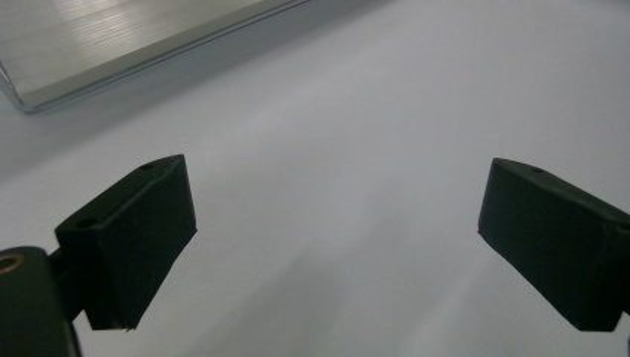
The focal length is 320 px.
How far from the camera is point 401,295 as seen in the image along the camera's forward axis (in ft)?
0.452

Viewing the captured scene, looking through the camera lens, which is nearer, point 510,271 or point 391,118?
point 510,271

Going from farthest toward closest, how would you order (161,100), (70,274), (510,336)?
(161,100) > (510,336) > (70,274)

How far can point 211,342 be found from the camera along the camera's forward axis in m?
0.126

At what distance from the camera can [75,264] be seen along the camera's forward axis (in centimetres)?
6.2

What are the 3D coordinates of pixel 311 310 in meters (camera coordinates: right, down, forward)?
(-0.002, 0.055, 0.134)

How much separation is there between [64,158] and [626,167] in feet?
1.036

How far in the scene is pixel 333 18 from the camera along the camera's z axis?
26.9 cm

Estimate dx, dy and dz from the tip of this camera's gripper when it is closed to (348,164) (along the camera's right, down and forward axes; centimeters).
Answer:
(0.9, -1.0, 6.8)

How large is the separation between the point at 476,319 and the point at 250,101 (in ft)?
0.559

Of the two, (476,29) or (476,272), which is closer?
(476,272)

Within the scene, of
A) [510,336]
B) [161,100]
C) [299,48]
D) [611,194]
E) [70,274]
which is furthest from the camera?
[299,48]

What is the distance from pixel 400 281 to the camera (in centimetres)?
14.1

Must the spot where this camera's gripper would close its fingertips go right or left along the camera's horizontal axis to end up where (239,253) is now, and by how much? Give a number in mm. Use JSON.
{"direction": "left", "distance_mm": 44}

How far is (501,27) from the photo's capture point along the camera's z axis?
0.863 feet

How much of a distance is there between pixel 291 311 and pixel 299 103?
12.8 centimetres

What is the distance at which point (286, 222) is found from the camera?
0.158 meters

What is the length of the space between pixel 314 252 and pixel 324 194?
3.2 cm

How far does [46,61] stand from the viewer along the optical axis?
0.206 meters

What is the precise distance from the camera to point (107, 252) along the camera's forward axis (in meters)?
0.063

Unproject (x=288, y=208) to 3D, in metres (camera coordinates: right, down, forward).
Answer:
(-0.013, 0.015, 0.162)

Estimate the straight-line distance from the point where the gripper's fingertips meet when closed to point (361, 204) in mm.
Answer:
55

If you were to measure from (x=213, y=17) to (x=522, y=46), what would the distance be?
23.7 cm

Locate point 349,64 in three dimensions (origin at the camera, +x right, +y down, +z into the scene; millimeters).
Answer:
(25, -82, 232)

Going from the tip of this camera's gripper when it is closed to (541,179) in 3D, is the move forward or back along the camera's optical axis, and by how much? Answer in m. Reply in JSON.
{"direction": "back", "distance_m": 0.032}

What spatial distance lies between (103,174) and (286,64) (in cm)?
13.6

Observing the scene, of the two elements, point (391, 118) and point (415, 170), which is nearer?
point (415, 170)
